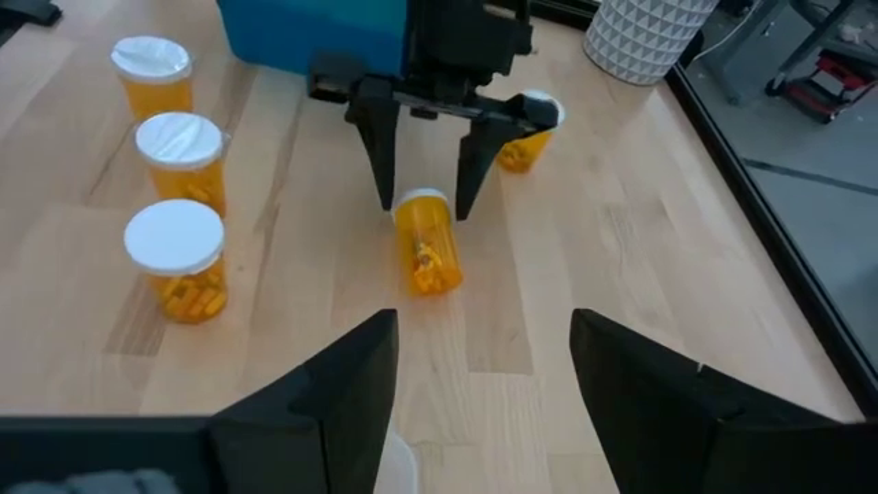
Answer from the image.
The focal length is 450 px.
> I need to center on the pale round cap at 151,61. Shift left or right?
Left, as far as I can tell.
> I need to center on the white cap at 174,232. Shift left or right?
Left, as far as I can tell.
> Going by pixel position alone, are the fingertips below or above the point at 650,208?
The fingertips appear below the point at 650,208 in the photo.
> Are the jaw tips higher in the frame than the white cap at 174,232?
No.
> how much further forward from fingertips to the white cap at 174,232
It's 12 cm.
